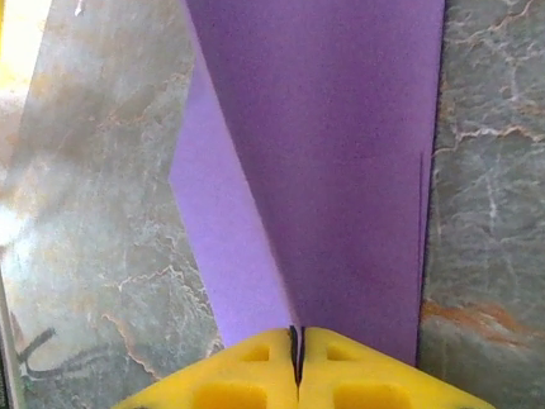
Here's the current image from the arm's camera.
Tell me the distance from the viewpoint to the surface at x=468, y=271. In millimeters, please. 83 mm.
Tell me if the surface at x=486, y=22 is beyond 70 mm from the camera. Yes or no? Yes.
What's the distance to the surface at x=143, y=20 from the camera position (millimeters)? 251 mm.
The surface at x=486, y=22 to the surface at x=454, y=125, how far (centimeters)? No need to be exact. 2 cm.
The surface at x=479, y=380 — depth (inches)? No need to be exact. 3 in.
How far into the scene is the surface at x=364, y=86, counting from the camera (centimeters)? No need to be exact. 11 cm.
